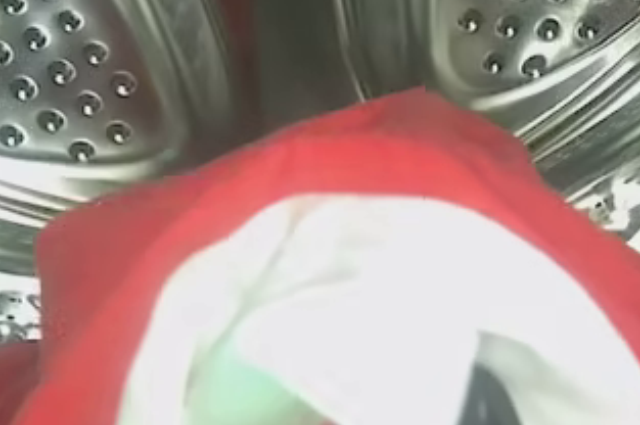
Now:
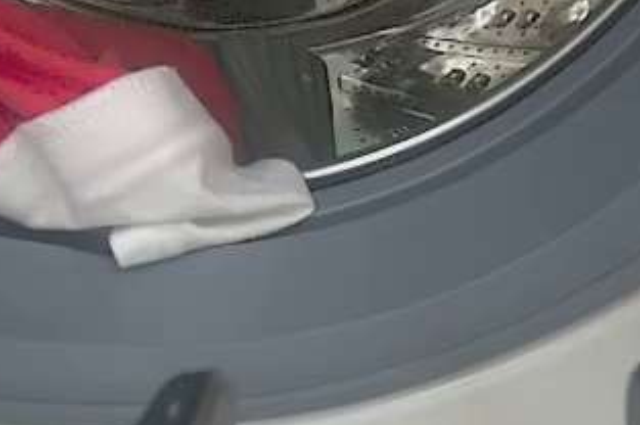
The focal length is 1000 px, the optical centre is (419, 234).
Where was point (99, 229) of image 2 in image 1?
out of view
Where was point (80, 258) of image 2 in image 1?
out of view
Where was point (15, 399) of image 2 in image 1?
out of view
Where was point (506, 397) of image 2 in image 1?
out of view
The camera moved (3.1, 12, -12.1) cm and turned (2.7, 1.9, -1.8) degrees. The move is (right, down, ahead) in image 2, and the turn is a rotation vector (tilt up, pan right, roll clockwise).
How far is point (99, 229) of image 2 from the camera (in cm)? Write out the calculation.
Same point in image 1: out of view, so can't triangulate
Estimated depth ≈ 26.8 cm
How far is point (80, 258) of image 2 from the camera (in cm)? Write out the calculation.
Same point in image 1: out of view, so can't triangulate
Estimated depth ≈ 26.0 cm
